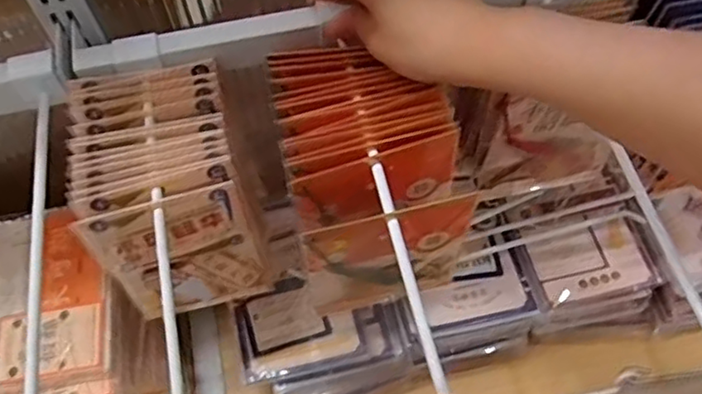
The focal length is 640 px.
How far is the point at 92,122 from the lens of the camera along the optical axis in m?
0.386

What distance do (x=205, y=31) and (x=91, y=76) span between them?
74 mm

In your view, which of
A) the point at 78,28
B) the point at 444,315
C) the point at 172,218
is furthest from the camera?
the point at 444,315

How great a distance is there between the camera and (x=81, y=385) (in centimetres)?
48.3

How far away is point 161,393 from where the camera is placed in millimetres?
592

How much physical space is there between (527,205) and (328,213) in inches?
11.77

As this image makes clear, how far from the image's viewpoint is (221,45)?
0.393 m

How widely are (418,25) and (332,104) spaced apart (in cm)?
7.8

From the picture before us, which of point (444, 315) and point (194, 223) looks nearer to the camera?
point (194, 223)

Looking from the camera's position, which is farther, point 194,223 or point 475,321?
point 475,321

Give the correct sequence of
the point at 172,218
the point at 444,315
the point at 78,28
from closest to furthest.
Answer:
the point at 172,218 → the point at 78,28 → the point at 444,315

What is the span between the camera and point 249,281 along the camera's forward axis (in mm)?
449

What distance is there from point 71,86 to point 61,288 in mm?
192

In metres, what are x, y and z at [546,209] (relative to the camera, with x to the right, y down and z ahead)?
(0.192, 0.012, 0.631)

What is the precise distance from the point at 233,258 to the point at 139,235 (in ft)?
0.228

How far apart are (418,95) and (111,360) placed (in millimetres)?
309

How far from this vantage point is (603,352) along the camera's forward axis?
0.638m

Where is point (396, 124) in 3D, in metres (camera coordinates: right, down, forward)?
(0.027, -0.042, 0.373)

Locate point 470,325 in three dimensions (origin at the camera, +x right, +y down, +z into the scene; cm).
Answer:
(10.8, 11.6, 58.2)

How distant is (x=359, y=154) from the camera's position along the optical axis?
36.9 centimetres

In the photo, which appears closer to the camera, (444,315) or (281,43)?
(281,43)

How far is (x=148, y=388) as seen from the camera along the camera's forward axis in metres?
0.588

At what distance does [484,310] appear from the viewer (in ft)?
1.922
